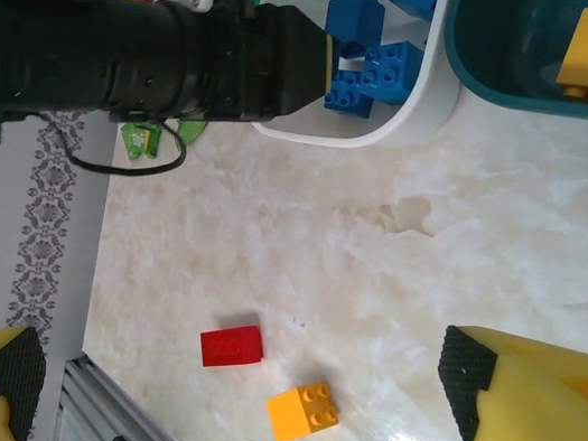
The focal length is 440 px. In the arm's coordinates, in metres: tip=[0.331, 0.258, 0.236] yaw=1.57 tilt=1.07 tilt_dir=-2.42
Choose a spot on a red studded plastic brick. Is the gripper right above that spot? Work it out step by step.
Red studded plastic brick: pixel (226, 346)
Going straight down, the gripper lands at: (566, 318)
Gap right in the picture ≈ -0.262 m
Gap up in the picture ≈ -0.029 m
Picture right, in the arm's axes = (cos(yaw), sin(yaw)) = (cos(1.57), sin(1.57)) = (0.001, 1.000)
Picture up, in the arm's axes = (-sin(yaw), cos(yaw)) = (-1.000, 0.001)
Move = gap right · picture right + gap up · picture up = -0.262 · (0.001, 1.000) + (-0.029) · (-1.000, 0.001) = (0.029, -0.262) m
Goal = tip + move = (0.331, 0.258) + (0.029, -0.262) = (0.360, -0.004) m
Distance to move = √(0.029² + (-0.262)²) = 0.264 m
Lined up (within 0.02 m)? 0.264 ≥ 0.02, so no
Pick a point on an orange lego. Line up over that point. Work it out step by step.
Orange lego: pixel (301, 412)
Going straight down, the gripper lands at: (566, 318)
Gap right in the picture ≈ -0.164 m
Gap up in the picture ≈ -0.067 m
Picture right, in the arm's axes = (cos(yaw), sin(yaw)) = (cos(1.57), sin(1.57)) = (0.001, 1.000)
Picture up, in the arm's axes = (-sin(yaw), cos(yaw)) = (-1.000, 0.001)
Move = gap right · picture right + gap up · picture up = -0.164 · (0.001, 1.000) + (-0.067) · (-1.000, 0.001) = (0.067, -0.164) m
Goal = tip + move = (0.331, 0.258) + (0.067, -0.164) = (0.398, 0.094) m
Distance to move = √(0.067² + (-0.164)²) = 0.177 m
Lined up to begin with (within 0.02 m)? 0.177 ≥ 0.02, so no
